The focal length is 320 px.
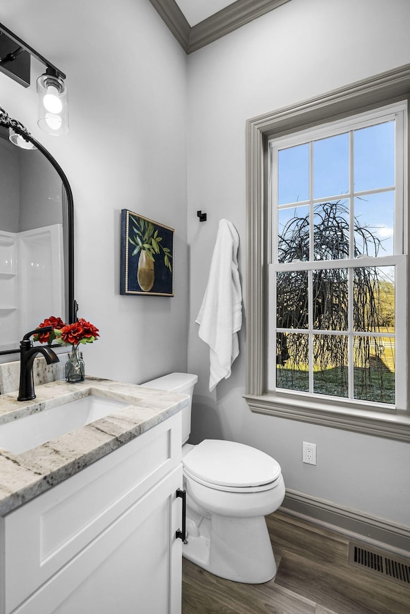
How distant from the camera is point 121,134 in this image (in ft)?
5.11

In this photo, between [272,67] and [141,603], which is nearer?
[141,603]

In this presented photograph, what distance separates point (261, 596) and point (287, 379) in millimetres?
977

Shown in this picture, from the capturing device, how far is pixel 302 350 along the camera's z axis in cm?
183

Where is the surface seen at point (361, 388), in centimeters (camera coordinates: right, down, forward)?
(83, 43, 169)

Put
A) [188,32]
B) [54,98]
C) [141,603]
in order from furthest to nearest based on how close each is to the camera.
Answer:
[188,32] → [54,98] → [141,603]

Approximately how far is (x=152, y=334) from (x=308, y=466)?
3.66 feet

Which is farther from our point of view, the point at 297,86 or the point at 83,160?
the point at 297,86

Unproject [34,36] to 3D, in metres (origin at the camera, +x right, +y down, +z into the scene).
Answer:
(-0.63, -1.00, 1.15)

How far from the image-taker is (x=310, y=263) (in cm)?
180

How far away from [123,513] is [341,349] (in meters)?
1.38

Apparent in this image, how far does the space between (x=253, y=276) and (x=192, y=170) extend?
34.0 inches

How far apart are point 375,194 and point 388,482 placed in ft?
4.72

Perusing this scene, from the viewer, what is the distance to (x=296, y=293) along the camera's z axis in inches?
73.3

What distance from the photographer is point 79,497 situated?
65cm

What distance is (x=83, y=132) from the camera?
1.35 metres

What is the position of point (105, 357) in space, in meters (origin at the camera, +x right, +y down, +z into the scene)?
(-0.47, 0.23, 1.47)

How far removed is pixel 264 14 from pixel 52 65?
1.41 meters

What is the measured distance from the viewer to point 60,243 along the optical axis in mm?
1224

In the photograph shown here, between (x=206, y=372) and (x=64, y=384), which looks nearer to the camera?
(x=64, y=384)

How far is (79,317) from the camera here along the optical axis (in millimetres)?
1338

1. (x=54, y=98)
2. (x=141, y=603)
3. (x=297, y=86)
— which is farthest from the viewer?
(x=297, y=86)

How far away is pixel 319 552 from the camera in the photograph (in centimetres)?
149
